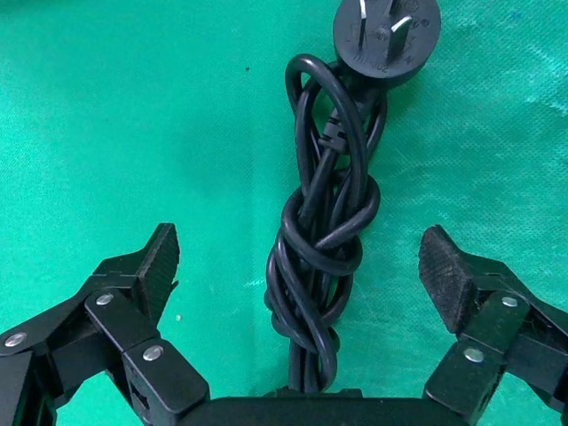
What's the camera's distance to pixel (x=304, y=305)? (Unit: mm) Answer: About 156 millimetres
distance camera pixel (x=76, y=246)
(Unit: mm) Answer: About 234 millimetres
Pixel (x=300, y=376) vs pixel (x=17, y=104), which is nearer the lens? Answer: Pixel (x=300, y=376)
Give me the depth of pixel (x=272, y=173). (Unit: mm) Answer: About 184 millimetres
pixel (x=354, y=204) further than 310 millimetres from cam
True or false? Answer: False
What distance separates pixel (x=374, y=388) from the camera? (Unit: mm) Answer: About 188 millimetres
